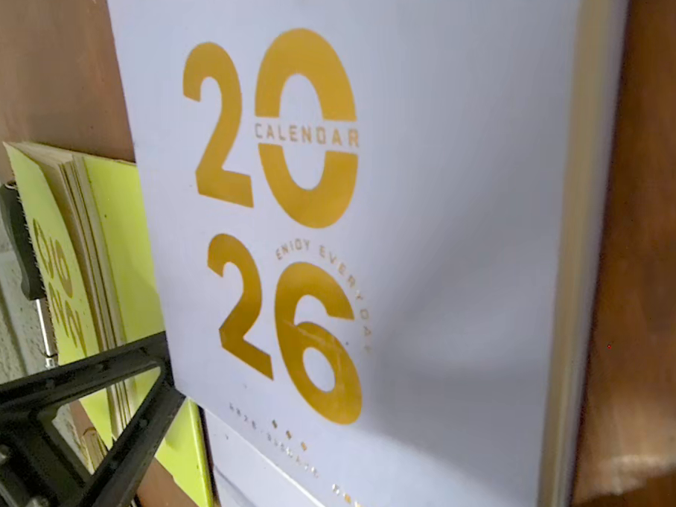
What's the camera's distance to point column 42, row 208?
32.0cm

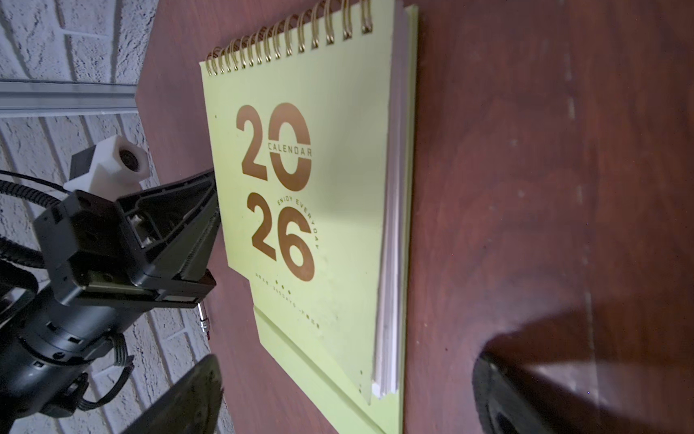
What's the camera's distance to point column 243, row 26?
15.2cm

